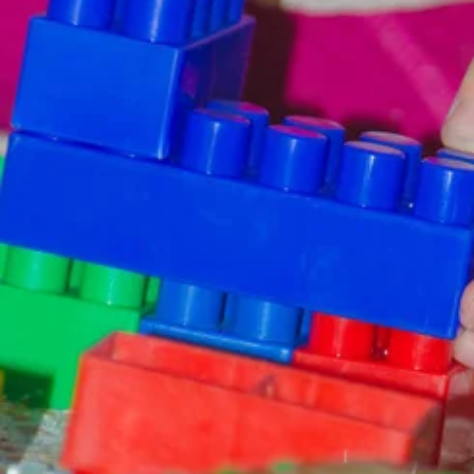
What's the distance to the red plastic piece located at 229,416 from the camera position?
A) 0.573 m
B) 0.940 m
A
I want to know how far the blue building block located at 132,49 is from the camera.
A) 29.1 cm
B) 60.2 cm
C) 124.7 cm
B
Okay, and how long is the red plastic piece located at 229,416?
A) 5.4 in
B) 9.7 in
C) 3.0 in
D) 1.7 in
C
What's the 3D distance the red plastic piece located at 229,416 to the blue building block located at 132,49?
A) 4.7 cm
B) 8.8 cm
B
